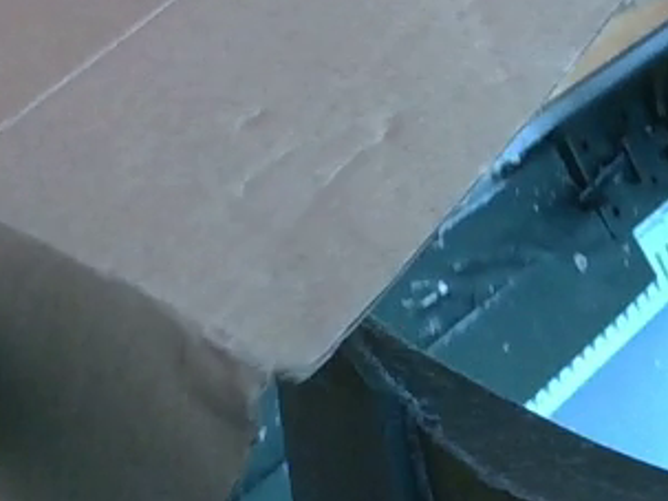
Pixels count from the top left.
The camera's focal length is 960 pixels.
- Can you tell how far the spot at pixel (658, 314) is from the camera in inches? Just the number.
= 23.1
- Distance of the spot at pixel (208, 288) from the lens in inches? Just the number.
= 4.3
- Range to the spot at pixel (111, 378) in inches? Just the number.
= 4.7
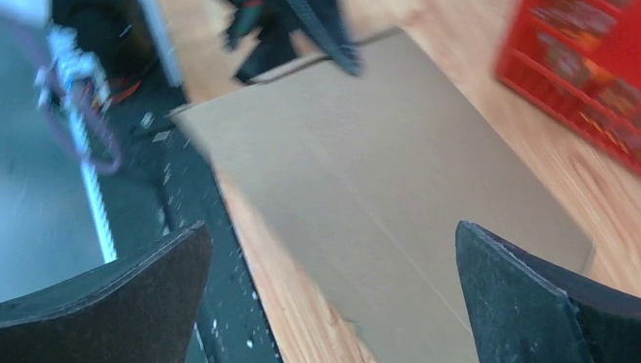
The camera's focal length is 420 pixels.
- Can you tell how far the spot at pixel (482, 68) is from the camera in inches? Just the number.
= 18.4
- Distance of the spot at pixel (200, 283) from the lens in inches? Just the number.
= 5.6
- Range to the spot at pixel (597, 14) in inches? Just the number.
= 12.0
